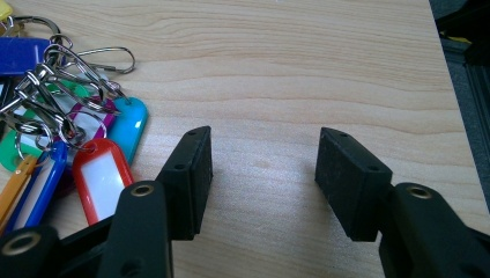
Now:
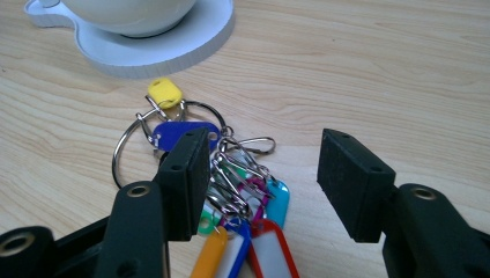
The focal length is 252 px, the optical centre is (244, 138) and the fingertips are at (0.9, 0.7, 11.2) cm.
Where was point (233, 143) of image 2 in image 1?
[68, 55]
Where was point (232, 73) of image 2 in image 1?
out of view
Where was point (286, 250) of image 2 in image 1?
[124, 175]
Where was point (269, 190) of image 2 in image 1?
[118, 108]
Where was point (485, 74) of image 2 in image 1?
out of view
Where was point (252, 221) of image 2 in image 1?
[81, 144]
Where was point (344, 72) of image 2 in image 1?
out of view
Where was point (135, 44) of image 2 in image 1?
out of view
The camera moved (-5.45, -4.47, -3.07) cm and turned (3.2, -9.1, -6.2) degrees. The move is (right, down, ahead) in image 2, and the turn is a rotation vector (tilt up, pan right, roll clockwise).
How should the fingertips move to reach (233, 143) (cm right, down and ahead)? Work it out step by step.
Same point in image 1: (68, 55)
Lens distortion: small
Without the rotation = (68, 55) rotated by (-3.2, 9.1, 6.2) degrees = (132, 62)
Shift in x = 132 - 233 = -101 px
Pixels from centre = 132 - 244 = -112 px
Depth = (focal length * move right - pixels from centre * move ahead) / shift = (252 * (-5.45) - (-112) * (-3.07)) / (-101) = (-1373.4 - 343.84) / (-101) = -1717.24 / (-101) = 17.0 cm
Right of the camera = (x - centre x) * depth / focal length = (233 - 244) * 17.0 / 252 = -0.7 cm
Down from the camera = (y - centre y) * depth / focal length = (143 - 138) * 17.0 / 252 = 0.3 cm
Offset = (right, down, depth) - fingertips = (-0.7, 0.3, 17.0) - (0.9, 0.7, 11.2) = (-1.6, -0.4, 5.8) cm
Is that point where the fingertips would close? no
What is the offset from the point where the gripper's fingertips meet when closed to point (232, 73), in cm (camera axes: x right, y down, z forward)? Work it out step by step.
Same point in image 1: out of view, so can't triangulate
Depth by eye ~ 22.7 cm
Right of the camera = (x - centre x) * depth / focal length = (232 - 244) * 22.7 / 252 = -1.1 cm
Down from the camera = (y - centre y) * depth / focal length = (73 - 138) * 22.7 / 252 = -5.9 cm
Offset = (right, down, depth) - fingertips = (-1.1, -5.9, 22.7) - (0.9, 0.7, 11.2) = (-2.0, -6.6, 11.5) cm
Is that point where the fingertips would close? no
